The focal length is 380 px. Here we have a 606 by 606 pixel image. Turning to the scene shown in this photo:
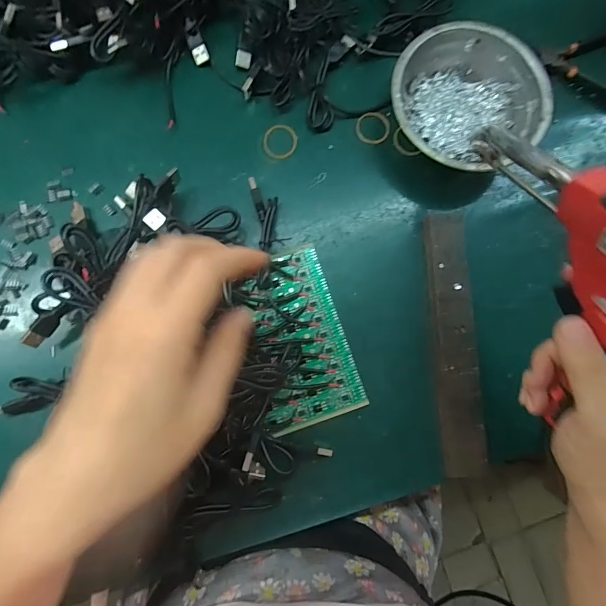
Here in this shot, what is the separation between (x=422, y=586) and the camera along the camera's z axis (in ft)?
1.301

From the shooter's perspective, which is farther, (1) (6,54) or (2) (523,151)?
(1) (6,54)

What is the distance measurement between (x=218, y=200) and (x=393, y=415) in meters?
0.232

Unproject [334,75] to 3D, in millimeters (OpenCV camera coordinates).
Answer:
(29, -206, 347)

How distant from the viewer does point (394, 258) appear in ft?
1.075

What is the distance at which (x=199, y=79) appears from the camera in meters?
0.342

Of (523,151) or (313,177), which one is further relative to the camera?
(313,177)

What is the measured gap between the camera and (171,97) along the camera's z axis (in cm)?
33.9

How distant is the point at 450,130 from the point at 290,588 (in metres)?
0.396

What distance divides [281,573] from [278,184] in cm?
32.0

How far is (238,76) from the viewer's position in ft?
1.130

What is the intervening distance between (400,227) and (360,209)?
1.51 inches

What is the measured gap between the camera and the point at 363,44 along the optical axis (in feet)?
1.116

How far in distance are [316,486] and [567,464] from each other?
17.4 cm

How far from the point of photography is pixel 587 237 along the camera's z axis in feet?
0.618

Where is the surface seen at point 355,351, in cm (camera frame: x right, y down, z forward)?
(4.4, 4.0, 31.8)

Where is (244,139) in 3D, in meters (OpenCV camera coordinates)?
(-0.052, -0.145, 0.339)

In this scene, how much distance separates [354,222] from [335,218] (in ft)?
0.058

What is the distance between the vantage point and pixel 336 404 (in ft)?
1.019

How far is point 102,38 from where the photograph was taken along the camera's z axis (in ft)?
1.025
